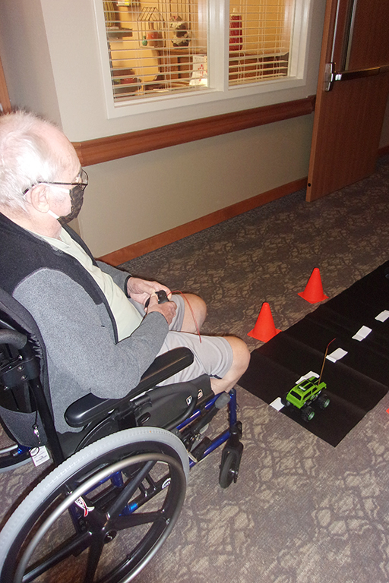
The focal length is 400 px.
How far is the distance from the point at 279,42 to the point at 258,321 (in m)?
2.36

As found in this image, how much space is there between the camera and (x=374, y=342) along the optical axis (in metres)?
1.92

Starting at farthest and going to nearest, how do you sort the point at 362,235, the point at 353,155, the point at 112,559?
the point at 353,155 > the point at 362,235 > the point at 112,559

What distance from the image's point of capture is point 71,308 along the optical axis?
0.79m

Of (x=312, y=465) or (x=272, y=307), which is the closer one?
(x=312, y=465)

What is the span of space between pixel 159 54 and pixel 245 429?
4251mm

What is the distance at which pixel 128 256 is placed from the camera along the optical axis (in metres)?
2.60

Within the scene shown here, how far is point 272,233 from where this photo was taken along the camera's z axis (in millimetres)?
3043

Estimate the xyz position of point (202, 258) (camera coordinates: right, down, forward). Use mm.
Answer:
(54, -224, 2701)

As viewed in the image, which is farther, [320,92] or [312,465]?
[320,92]

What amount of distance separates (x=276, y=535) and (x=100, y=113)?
2047 millimetres

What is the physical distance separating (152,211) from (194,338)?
1.62m

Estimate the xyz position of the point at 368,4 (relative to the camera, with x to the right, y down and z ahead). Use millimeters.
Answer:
(1281, -2117, 2939)

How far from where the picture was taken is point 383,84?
140 inches

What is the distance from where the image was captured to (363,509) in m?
1.24

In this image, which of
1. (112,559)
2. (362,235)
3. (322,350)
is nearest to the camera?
(112,559)

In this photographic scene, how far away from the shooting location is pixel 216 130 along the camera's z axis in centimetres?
265

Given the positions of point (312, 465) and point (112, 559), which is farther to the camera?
point (312, 465)

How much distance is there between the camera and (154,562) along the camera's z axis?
113cm

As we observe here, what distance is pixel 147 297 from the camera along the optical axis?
50.6 inches

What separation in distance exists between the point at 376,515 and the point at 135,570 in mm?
736

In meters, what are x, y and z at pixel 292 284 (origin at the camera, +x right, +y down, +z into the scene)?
(0.59, -0.04, 2.41)

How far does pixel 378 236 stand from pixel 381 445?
1907 mm
